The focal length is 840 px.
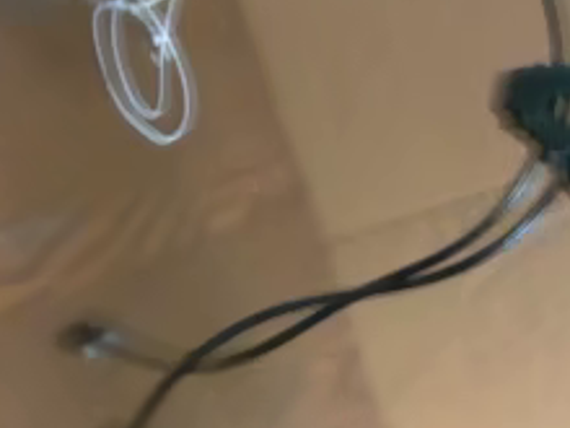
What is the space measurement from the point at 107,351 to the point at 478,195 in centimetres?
51.0

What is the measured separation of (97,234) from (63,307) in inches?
2.91

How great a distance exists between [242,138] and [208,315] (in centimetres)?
23.9

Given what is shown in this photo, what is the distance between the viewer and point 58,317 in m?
0.54

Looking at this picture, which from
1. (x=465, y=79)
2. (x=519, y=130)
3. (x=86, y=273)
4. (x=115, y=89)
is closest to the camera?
(x=519, y=130)

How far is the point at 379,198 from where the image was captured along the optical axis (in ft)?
3.21

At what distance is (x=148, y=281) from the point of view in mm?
646

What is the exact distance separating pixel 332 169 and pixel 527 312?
0.27 meters

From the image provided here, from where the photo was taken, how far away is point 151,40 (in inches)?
30.24

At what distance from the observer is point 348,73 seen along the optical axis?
38.18 inches

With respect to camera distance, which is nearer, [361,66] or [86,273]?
[86,273]

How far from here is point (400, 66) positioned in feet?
3.11

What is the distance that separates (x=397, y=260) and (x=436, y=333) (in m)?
0.10

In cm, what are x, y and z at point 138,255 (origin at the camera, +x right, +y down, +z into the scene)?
(-11.3, 3.2, 64.3)

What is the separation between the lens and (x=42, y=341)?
0.52 m

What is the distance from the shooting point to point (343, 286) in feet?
3.32

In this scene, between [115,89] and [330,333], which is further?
[330,333]

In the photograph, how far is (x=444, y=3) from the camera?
922 mm

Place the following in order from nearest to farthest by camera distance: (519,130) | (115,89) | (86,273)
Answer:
(519,130) → (86,273) → (115,89)

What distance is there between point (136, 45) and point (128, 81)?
0.151 feet

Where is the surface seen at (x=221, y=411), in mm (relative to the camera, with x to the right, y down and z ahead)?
(-53, 162, 685)

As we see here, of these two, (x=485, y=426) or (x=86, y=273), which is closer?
(x=86, y=273)

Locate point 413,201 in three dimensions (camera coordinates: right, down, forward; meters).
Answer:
(0.145, -0.014, 0.967)
